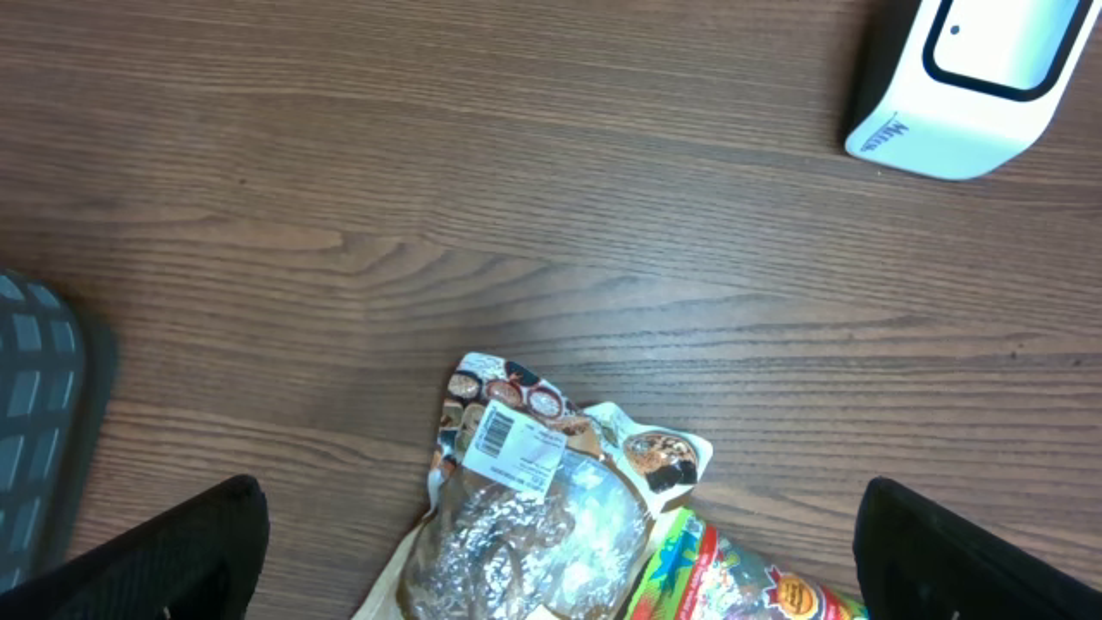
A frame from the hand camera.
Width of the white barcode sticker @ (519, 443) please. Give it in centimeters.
4.9 centimeters
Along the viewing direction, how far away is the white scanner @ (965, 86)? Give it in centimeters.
29.7 centimeters
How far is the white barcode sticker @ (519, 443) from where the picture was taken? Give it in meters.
0.307 meters
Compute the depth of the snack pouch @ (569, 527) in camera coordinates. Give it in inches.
11.9 inches
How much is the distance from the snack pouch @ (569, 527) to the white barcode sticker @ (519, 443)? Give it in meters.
0.052 meters
